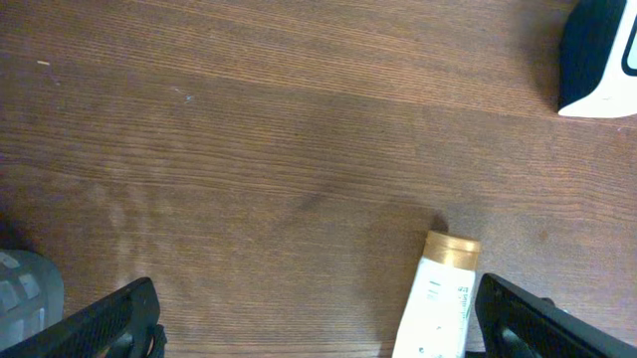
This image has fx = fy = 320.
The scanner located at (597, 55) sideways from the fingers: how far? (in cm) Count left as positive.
-25.9
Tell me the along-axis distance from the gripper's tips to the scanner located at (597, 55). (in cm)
24.8
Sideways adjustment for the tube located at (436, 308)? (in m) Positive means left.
-0.105
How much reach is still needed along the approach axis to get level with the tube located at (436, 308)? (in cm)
13.7
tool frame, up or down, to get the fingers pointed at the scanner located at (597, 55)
up
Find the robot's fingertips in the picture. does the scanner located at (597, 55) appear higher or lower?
higher
